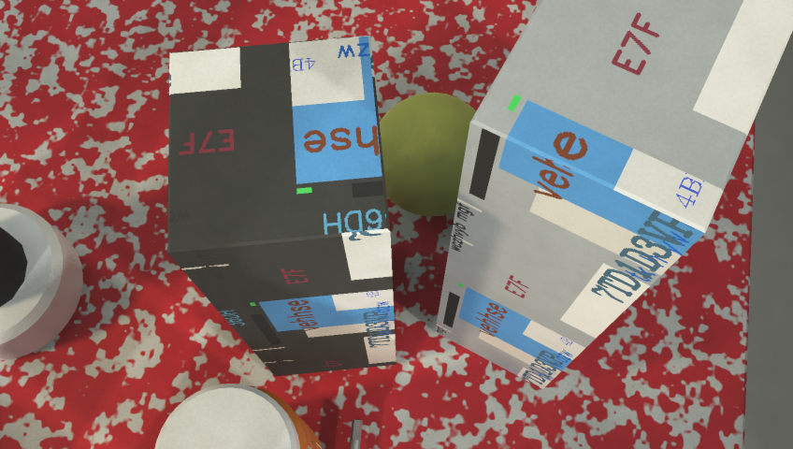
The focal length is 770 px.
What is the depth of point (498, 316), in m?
0.334
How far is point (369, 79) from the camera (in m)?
0.242
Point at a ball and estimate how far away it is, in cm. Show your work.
Position in the image: (425, 152)
Endpoints: (408, 211), (432, 92)
Span in the image = √((432 − 408)² + (211 − 92)²) = 121 px
Actual span ≈ 6.3 cm
Depth = focal length × actual span / span in the image = 770 × 6.3 / 121 = 40.1 cm
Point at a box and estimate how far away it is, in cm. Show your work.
Position in the image: (598, 166)
Endpoints: (476, 112), (712, 214)
Span in the image = √((712 − 476)² + (214 − 112)²) = 257 px
Actual span ≈ 6.3 cm
Depth = focal length × actual span / span in the image = 770 × 6.3 / 257 = 18.9 cm
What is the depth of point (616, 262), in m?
0.228
